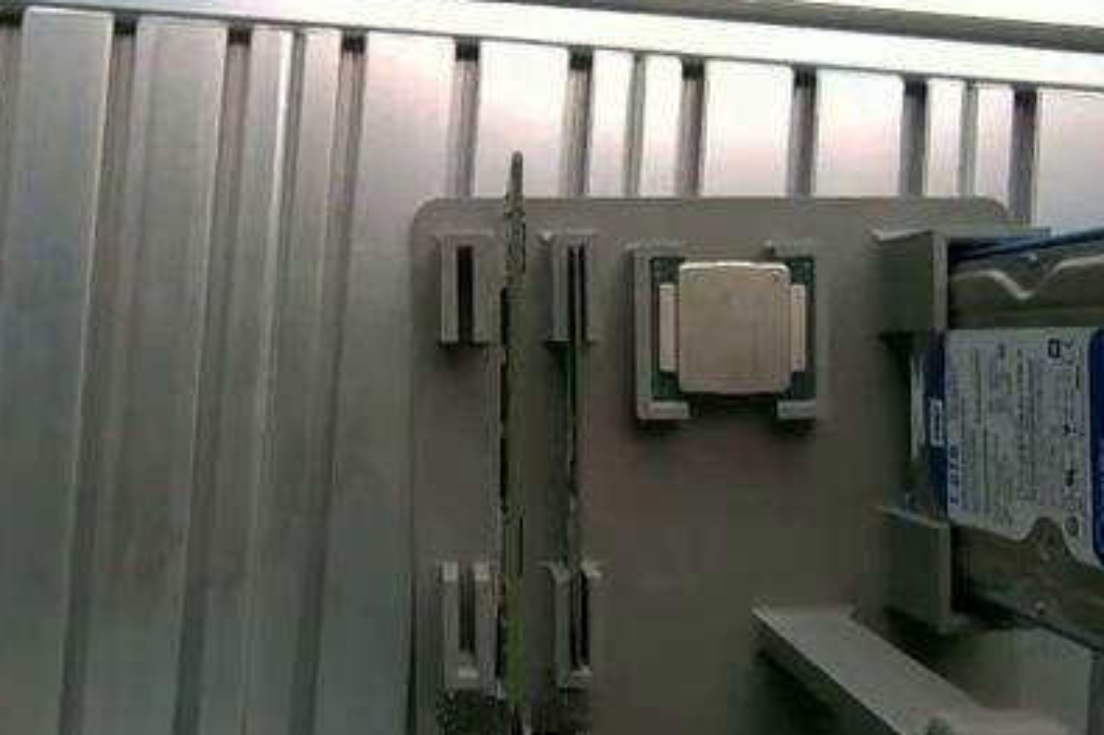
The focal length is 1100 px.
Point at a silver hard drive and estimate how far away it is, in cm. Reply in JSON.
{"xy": [1049, 459], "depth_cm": 28.9}
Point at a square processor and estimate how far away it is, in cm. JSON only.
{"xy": [730, 331], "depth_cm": 36.2}
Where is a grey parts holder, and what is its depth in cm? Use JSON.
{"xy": [686, 585], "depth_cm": 37.3}
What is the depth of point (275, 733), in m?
0.373
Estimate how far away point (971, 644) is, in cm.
37.6
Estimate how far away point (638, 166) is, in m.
0.385
